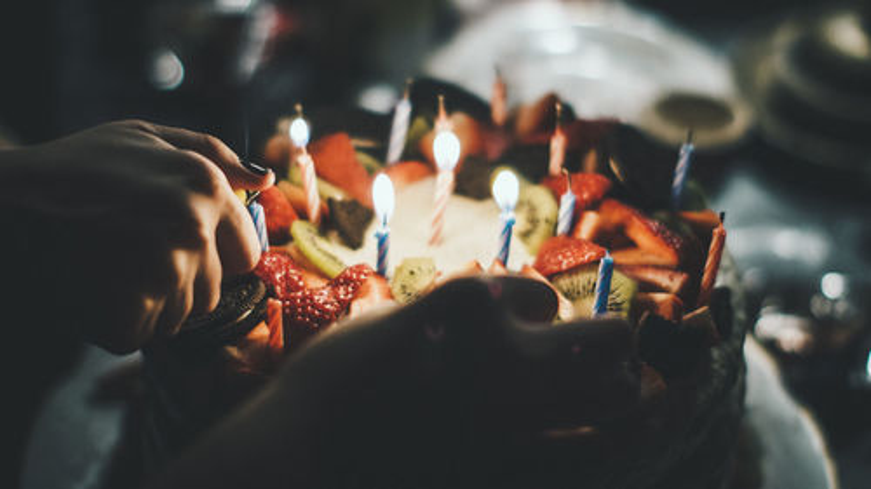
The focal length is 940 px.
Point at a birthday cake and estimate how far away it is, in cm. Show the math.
Location: (528, 237)
Opposite edges: (277, 133), (741, 387)
Size in pixels = √((741 - 277)² + (387 - 133)²) = 529 px
Real size ≈ 21.6 cm
Depth = focal length × real size / size in pixels = 940 × 21.6 / 529 = 38.4 cm
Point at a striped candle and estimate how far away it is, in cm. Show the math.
Location: (713, 263)
Opposite edges: (702, 305), (723, 214)
Size in pixels = √((723 - 702)² + (305 - 214)²) = 93 px
Real size ≈ 3.5 cm
Depth = focal length × real size / size in pixels = 940 × 3.5 / 93 = 35.4 cm
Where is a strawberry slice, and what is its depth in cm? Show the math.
Location: (323, 303)
Opposite edges: (286, 331), (370, 268)
Size in pixels = √((370 - 286)² + (331 - 268)²) = 105 px
Real size ≈ 3.8 cm
Depth = focal length × real size / size in pixels = 940 × 3.8 / 105 = 34.0 cm
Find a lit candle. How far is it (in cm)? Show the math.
Location: (305, 166)
Opposite edges: (297, 105), (316, 223)
Size in pixels = √((316 - 297)² + (223 - 105)²) = 120 px
Real size ≈ 4.8 cm
Depth = focal length × real size / size in pixels = 940 × 4.8 / 120 = 37.6 cm
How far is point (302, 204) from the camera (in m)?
0.396
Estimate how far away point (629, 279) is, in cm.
36.8
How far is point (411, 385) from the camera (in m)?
0.282
